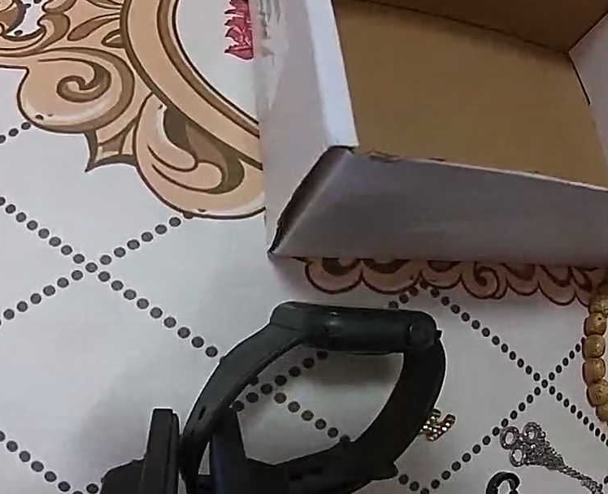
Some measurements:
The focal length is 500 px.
Work out how far the point at (301, 226) is from the camera's viewpoint. Reply in plain English.

The camera is 0.129m from the point at (301, 226).

I need to know if the point at (474, 436) is closer than 0.21m to the camera. Write 1 for yes and 0 for no.

1

Tell me the distance between the point at (474, 436) and the point at (214, 336). Reply in plain English.

Approximately 0.094m.

Depth check: which is nearer the camera, the point at (379, 17) or the point at (89, 276)? Reply in plain English.

The point at (89, 276), it seems.

please estimate depth for the point at (106, 336)
Reply in plain English.

Somewhere near 0.134m.

Between the point at (301, 226) and the point at (426, 62), how far is it? Reply in plain English.

About 0.111m.

Depth to the point at (426, 62), please. Reply in plain English.

0.195m, roughly.

